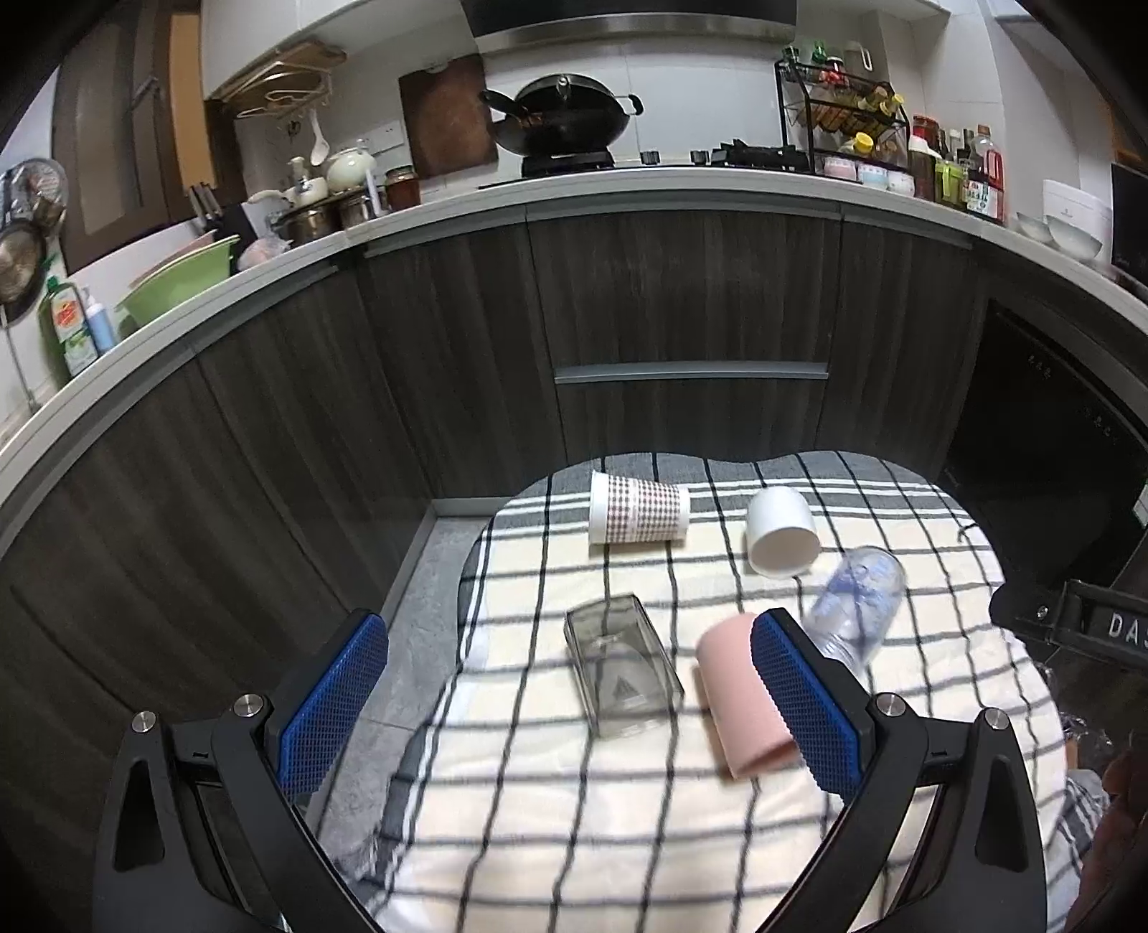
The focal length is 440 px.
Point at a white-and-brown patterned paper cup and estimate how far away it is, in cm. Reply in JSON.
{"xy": [638, 508], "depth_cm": 40.0}
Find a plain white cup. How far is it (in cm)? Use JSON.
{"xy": [783, 532], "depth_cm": 34.2}
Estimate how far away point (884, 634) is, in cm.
26.0
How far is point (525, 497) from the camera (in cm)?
51.5
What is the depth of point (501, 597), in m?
0.405
